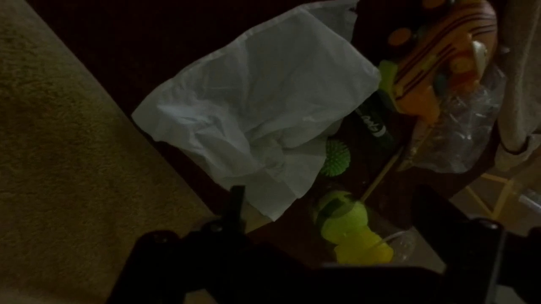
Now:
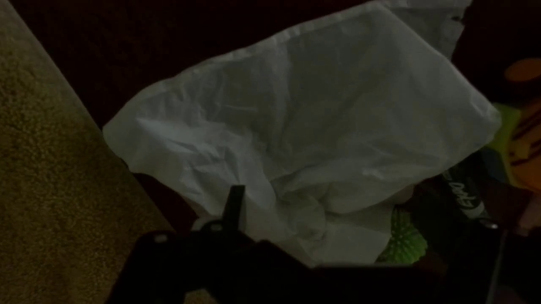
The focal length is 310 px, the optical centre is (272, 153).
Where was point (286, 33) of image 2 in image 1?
[244, 35]
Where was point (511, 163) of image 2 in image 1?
[395, 98]
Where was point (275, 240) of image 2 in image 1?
[252, 172]
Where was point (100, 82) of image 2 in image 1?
[123, 83]
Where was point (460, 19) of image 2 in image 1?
[354, 10]
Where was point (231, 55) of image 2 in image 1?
[211, 55]
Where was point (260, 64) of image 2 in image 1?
[230, 58]
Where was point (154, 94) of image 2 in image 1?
[165, 89]
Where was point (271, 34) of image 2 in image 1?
[233, 36]
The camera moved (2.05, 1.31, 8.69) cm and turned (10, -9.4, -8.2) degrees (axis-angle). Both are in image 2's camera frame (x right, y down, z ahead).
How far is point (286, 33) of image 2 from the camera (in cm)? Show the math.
Match in image 1: (244, 35)
Lens distortion: small
Without the rotation = (244, 35) rotated by (-10, 9.4, 8.2) degrees = (308, 94)
Shift in y = 94 − 33 = 61 px
Pixels from centre = 94 − 153 = -59 px
Depth = (focal length × move down − pixels from centre × move ahead) ÷ shift = (310 × 1.31 − (-59) × 8.69) ÷ 61 = (406.1 − (-512.71)) ÷ 61 = 918.81 ÷ 61 = 15.1 cm
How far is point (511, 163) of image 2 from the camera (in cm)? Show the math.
Match in image 1: (395, 98)
Lens distortion: small
Without the rotation = (395, 98) rotated by (-10, 9.4, 8.2) degrees = (460, 173)
Shift in x = 460 − 511 = -51 px
Pixels from centre = 460 − 272 = 188 px
Depth = (focal length × move right − pixels from centre × move ahead) ÷ shift = (310 × 2.05 − 188 × 8.69) ÷ (-51) = (635.5 − 1633.72) ÷ (-51) = -998.22 ÷ (-51) = 19.6 cm
